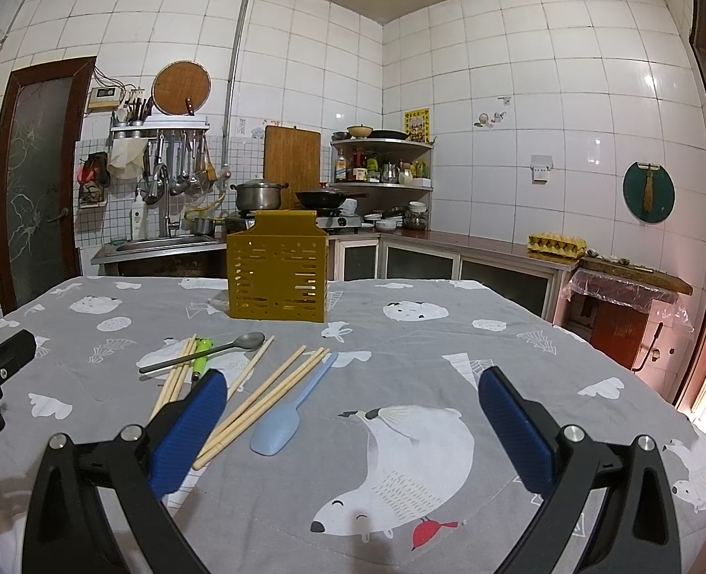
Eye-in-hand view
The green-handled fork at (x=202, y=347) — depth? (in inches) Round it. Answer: 13 in
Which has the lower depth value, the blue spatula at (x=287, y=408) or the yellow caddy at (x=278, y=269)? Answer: the blue spatula
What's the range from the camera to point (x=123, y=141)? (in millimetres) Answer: 1082 mm
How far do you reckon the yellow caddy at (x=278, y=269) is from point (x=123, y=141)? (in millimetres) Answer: 1417 mm
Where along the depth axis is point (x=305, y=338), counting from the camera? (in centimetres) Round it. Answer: 40 cm
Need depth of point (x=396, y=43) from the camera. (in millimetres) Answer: 2025 mm
